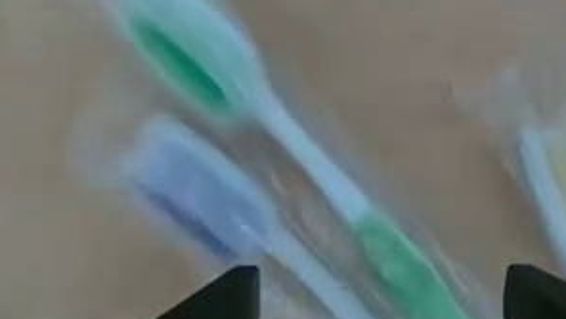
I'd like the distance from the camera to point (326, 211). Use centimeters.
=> approximately 13.2 cm
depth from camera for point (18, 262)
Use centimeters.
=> approximately 13.3 cm
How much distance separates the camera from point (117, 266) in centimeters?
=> approximately 13.4 cm
